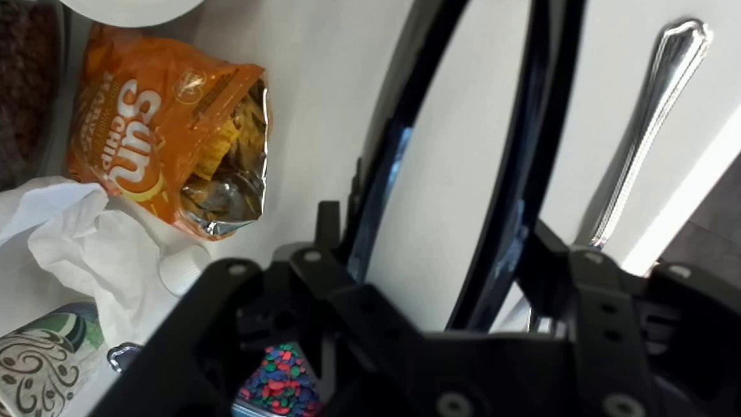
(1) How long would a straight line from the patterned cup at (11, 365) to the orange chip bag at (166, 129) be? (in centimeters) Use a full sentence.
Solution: In the real scene, the patterned cup at (11, 365) and the orange chip bag at (166, 129) are separated by 19.9 centimeters, point to point.
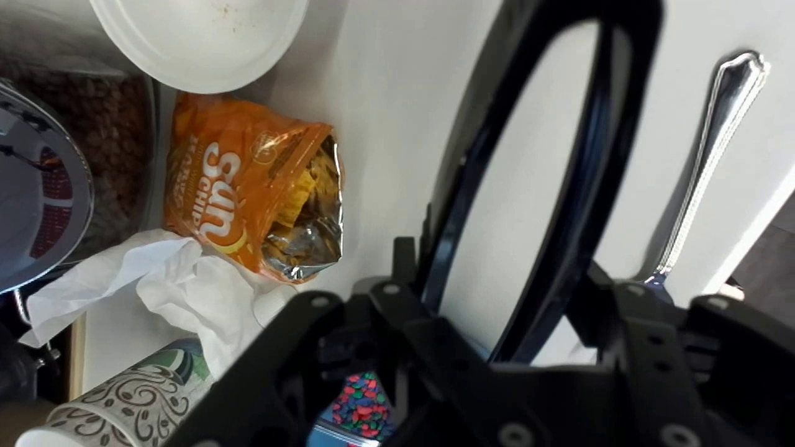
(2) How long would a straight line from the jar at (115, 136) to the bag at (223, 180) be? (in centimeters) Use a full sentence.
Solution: In the real scene, the jar at (115, 136) and the bag at (223, 180) are separated by 7.8 centimeters, point to point.
